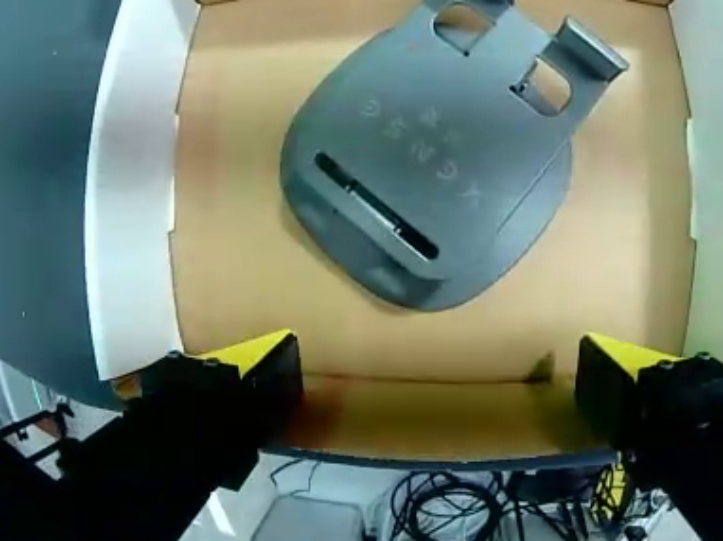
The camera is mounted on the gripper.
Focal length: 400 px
please estimate depth for the dark grey metal phone stand at pixel column 428, row 178
9.6 cm
Please report the distance between the lens and the open cardboard box at pixel column 135, row 186.
12.2 cm
Give me the depth of the surface at column 275, row 326.
13.3 cm
I want to know how far the dark grey metal phone stand at pixel column 428, row 178 is from the open cardboard box at pixel column 135, row 186.
10.0 cm
